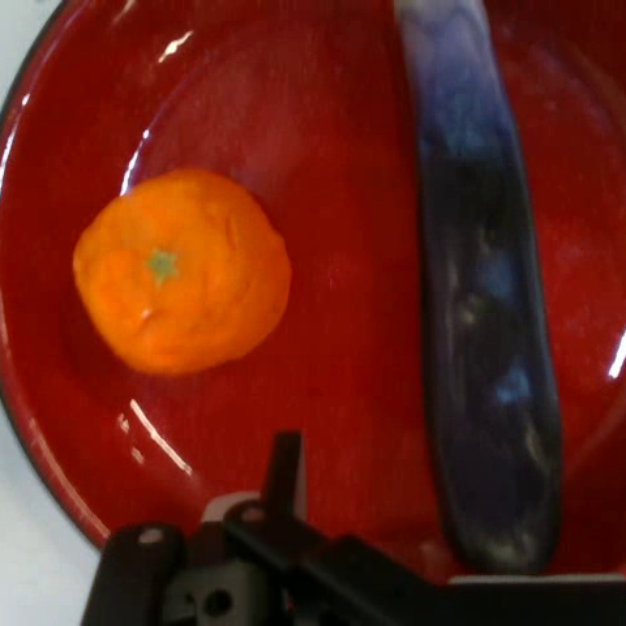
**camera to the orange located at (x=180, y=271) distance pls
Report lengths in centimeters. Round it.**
22 centimeters.

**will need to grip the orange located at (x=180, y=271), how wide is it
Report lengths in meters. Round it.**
0.06 meters.

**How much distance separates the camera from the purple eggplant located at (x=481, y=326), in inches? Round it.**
9 inches.

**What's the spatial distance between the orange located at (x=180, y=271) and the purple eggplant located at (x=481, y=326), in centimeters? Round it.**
9 centimeters.

